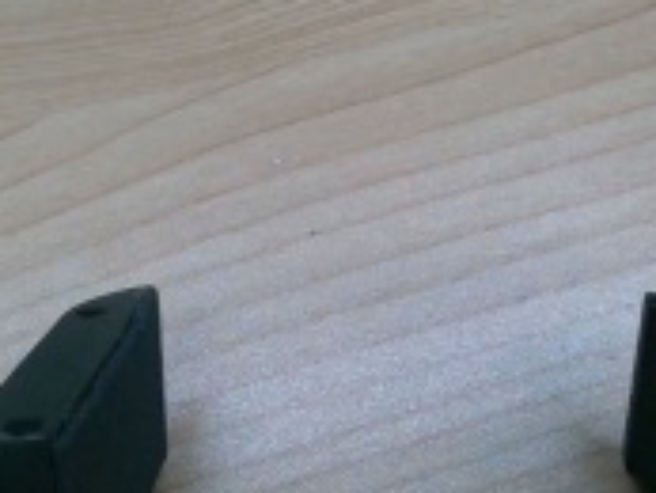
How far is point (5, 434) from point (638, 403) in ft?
0.218

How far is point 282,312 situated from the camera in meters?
0.119

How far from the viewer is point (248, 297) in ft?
0.395

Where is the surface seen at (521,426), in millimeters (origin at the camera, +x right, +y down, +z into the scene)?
(26, 24, 110)

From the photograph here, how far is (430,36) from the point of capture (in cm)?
15.1

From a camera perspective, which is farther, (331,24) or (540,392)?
(331,24)

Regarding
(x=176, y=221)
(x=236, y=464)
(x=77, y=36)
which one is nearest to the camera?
(x=236, y=464)

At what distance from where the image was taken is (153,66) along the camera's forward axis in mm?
145

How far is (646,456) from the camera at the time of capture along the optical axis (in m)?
0.098

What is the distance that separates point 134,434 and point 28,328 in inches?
1.68

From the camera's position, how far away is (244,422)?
0.110 meters

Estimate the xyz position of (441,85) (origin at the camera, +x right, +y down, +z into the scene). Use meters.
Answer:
(0.019, -0.027, 0.144)

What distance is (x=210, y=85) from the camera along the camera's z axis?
14.3 cm

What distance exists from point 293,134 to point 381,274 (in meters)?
0.030

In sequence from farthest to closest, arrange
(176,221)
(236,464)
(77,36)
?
(77,36) > (176,221) > (236,464)

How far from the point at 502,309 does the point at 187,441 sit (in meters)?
0.049

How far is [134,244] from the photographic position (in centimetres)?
12.5

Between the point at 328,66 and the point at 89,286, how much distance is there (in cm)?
5.7

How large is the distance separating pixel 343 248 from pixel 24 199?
51mm

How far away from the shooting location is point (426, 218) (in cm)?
12.9

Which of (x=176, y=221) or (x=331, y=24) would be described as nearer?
(x=176, y=221)

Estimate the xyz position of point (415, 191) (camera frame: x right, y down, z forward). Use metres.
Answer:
(0.014, -0.009, 0.132)

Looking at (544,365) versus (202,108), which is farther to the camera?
(202,108)
